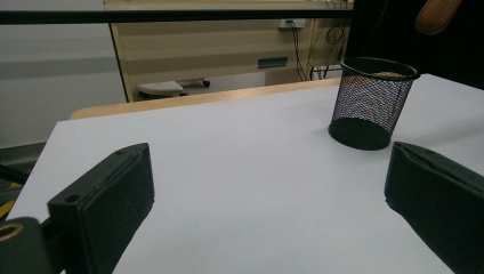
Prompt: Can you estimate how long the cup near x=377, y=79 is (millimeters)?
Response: Around 123 mm.

